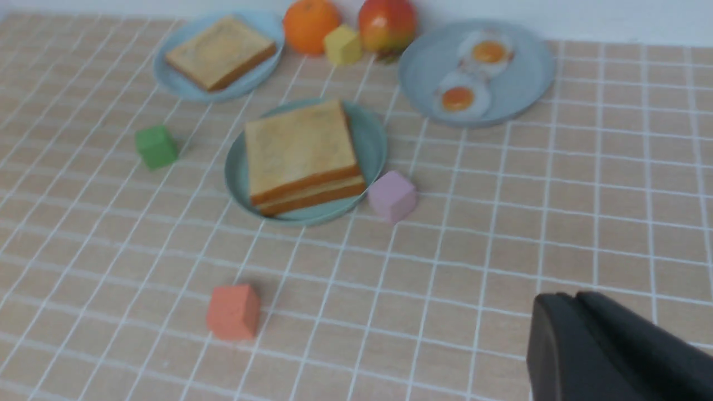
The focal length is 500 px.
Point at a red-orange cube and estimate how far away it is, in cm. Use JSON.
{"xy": [233, 312], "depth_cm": 45.6}
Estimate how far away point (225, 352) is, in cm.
47.0
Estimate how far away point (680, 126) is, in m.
0.55
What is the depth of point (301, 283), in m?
0.50
